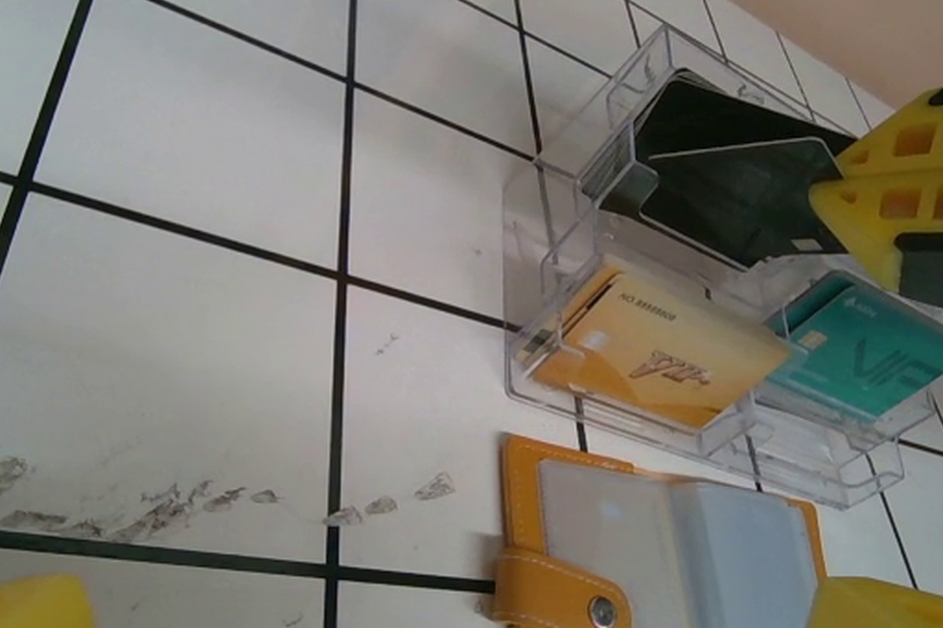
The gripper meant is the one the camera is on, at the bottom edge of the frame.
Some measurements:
Measure how far the gold-tan card located at (656, 350) is from the gripper's fingertips. (in m) Just the number. -> 0.187
Work out how far left or right the teal card located at (859, 361) is from the claw. (in m) Just the number. Count right as positive. -> 0.176
Estimate how much forward motion is left before the fingertips come level with the teal card located at (859, 361). (in m) Just the number. -> 0.206
